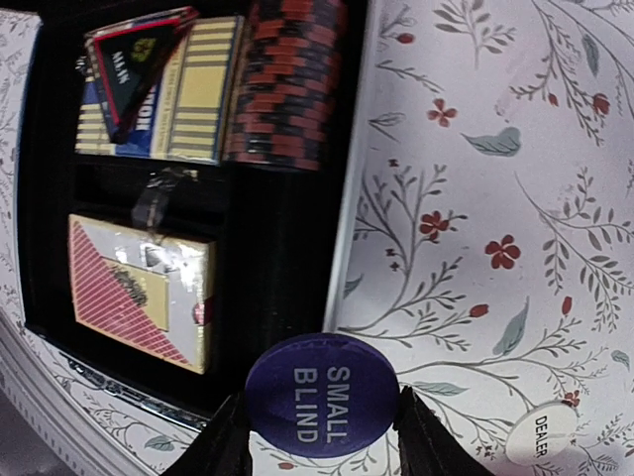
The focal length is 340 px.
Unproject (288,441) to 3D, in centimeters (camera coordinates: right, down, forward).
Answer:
(-0.9, 6.3, 9.1)

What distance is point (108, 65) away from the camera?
0.416ft

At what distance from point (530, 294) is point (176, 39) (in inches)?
7.82

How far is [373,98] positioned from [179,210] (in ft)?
0.33

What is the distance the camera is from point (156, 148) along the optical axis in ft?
0.43

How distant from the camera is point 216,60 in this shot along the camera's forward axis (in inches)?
4.79

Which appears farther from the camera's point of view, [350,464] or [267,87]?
[350,464]

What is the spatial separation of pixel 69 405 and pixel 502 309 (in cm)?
32.9

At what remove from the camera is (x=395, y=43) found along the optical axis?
5.23 inches

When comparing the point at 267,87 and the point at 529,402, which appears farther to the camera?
the point at 529,402

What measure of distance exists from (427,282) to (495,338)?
47 mm

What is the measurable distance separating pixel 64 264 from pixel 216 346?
0.422 feet

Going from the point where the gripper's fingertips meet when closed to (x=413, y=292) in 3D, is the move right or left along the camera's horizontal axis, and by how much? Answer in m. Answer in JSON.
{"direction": "right", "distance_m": 0.042}

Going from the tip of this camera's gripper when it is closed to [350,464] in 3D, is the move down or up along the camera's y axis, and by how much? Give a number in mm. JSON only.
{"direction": "down", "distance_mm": 82}

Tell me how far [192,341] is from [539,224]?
0.552 ft

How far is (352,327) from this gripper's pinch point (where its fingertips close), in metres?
0.06

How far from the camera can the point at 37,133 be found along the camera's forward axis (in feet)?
0.49

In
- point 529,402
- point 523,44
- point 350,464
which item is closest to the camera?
point 523,44

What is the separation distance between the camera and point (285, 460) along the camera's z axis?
0.576ft

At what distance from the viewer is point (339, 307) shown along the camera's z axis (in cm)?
12.1

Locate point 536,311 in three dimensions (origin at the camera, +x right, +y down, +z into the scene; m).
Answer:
(0.106, 0.037, 0.138)

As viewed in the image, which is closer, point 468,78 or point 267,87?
point 267,87

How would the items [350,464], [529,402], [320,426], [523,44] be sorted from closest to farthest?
1. [320,426]
2. [523,44]
3. [529,402]
4. [350,464]

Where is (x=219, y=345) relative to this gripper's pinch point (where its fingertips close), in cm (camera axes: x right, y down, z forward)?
(-4.8, -0.1, 5.5)

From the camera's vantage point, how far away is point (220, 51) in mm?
121

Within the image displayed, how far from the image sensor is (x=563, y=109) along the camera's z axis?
4.82 inches

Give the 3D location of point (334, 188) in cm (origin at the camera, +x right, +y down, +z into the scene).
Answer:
(0.6, -1.7, 12.0)
